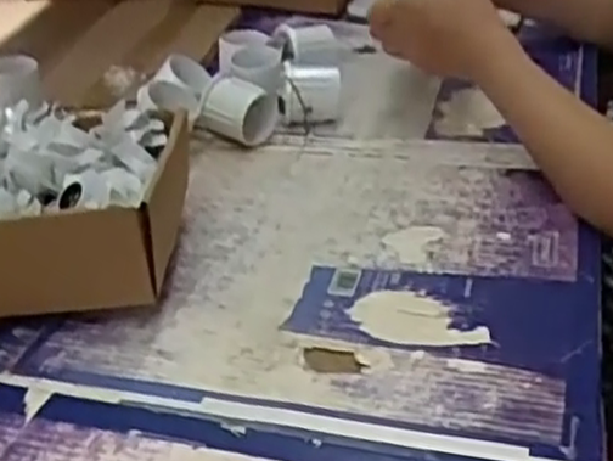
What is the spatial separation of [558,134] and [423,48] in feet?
0.58

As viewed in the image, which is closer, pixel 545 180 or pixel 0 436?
pixel 0 436

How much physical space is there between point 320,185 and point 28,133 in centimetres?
24.0

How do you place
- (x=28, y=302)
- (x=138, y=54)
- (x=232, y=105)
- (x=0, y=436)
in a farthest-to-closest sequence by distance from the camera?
(x=138, y=54) → (x=232, y=105) → (x=28, y=302) → (x=0, y=436)

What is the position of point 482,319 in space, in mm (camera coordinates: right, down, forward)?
(111, 56, 564)

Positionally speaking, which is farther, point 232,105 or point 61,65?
point 61,65

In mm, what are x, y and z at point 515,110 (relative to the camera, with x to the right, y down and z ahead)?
(169, -98, 735)

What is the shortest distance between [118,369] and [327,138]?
36.2 centimetres

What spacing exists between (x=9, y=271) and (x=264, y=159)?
301 mm

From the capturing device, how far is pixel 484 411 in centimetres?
48.9

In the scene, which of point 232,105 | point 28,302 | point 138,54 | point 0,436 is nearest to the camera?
point 0,436

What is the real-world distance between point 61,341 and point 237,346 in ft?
0.38

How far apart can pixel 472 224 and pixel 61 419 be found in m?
0.34

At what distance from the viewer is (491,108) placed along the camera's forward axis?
787 millimetres

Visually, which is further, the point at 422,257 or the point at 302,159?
the point at 302,159

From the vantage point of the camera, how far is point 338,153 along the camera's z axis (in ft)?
2.60

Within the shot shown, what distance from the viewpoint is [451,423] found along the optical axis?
48.2 cm

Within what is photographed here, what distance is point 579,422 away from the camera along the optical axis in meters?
0.48

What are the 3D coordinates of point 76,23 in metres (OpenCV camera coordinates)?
(-0.325, -0.292, 1.254)

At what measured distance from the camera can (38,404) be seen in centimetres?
50.0

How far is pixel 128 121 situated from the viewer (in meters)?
0.63

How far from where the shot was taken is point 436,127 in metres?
0.84

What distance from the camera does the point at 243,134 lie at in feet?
2.63
